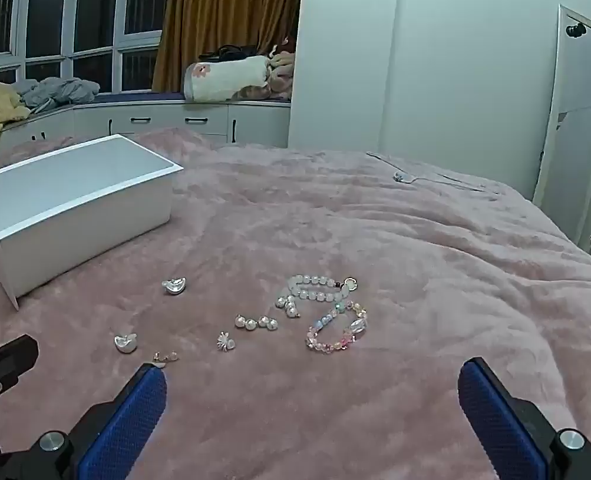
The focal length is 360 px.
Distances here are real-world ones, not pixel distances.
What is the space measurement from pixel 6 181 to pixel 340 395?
52.3cm

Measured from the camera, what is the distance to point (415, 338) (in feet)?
1.20

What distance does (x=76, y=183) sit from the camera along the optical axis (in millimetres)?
520

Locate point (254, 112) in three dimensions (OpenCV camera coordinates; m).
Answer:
(-0.217, -0.659, 1.789)

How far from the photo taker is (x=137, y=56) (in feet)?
7.48

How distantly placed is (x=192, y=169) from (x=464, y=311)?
0.61 m

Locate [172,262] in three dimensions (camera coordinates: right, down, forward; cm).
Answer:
(-16.3, 2.8, 45.9)

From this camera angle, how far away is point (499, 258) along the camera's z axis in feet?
1.69

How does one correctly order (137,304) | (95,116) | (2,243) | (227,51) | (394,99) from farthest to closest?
(95,116), (227,51), (394,99), (137,304), (2,243)

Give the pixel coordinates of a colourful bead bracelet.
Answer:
(337, 329)

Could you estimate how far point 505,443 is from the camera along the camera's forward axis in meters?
0.07

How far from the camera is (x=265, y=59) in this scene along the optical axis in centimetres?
173.1

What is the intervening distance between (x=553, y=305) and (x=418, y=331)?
20.9 cm

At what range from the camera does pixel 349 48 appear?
1318 mm

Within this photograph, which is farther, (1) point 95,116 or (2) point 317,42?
(1) point 95,116

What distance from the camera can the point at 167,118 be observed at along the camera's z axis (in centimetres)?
185.4

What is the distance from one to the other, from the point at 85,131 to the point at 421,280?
2.21 m

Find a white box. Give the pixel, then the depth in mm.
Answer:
[89, 227], 409 mm

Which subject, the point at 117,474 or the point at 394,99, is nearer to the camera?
the point at 117,474
